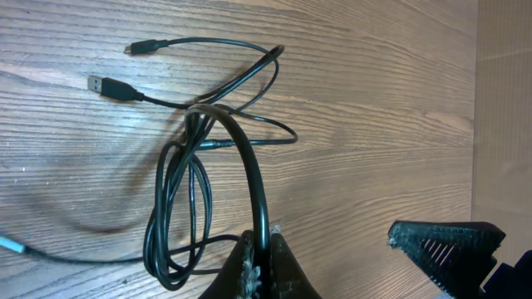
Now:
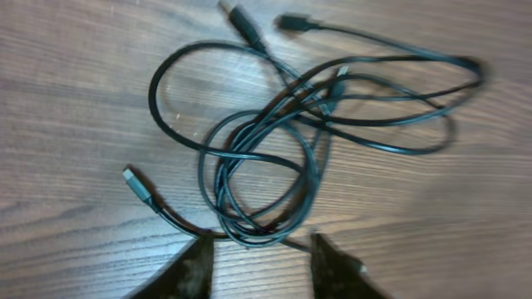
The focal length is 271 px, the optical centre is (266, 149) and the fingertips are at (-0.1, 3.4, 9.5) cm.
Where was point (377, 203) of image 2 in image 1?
[241, 212]
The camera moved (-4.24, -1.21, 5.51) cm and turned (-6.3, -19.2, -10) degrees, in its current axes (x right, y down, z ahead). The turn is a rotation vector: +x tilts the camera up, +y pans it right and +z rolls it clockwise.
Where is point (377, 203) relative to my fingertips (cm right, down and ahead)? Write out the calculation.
In image 1: (241, 212)
Lens distortion: small
Without the rotation = (241, 212) rotated by (6.3, 19.2, 10) degrees = (324, 185)
Disparity in x = 324 − 377 = -53 px
Pixels from centre = 324 − 266 = 58 px
Depth = (focal length × move right − pixels from centre × move ahead) / disparity = (271 × (-4.24) − 58 × 5.51) / (-53) = (-1149.04 − 319.58) / (-53) = -1468.62 / (-53) = 27.7 cm
Right of the camera = (x − centre x) × depth / focal length = (377 − 266) × 27.7 / 271 = 11.3 cm
Down from the camera = (y − centre y) × depth / focal length = (203 − 149) × 27.7 / 271 = 5.5 cm
Offset = (right, down, depth) − fingertips = (11.3, 5.5, 27.7) − (-0.1, 3.4, 9.5) = (11.4, 2.1, 18.2) cm
Between the fingers? no
